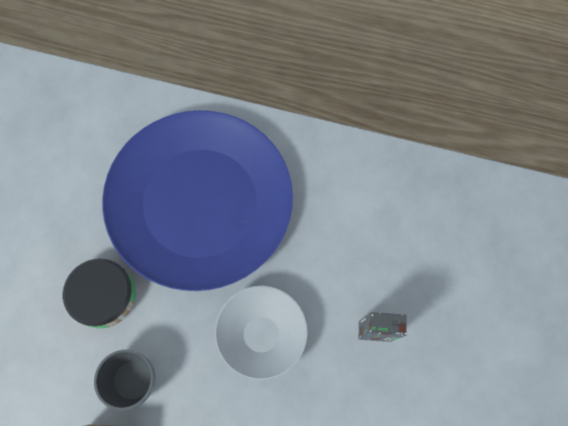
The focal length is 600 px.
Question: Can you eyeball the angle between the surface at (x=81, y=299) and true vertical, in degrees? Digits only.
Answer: 90

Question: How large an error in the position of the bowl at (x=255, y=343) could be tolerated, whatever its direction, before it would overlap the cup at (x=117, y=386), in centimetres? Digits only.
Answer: 7.8

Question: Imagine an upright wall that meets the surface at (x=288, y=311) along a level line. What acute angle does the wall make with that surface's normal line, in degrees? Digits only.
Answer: 45

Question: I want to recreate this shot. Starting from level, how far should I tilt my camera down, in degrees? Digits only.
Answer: 73

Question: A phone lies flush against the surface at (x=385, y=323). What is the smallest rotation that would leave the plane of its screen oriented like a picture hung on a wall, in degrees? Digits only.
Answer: 90

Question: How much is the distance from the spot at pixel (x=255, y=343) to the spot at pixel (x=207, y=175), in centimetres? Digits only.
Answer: 23.6

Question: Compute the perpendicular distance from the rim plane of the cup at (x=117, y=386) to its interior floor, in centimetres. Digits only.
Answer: 5.0

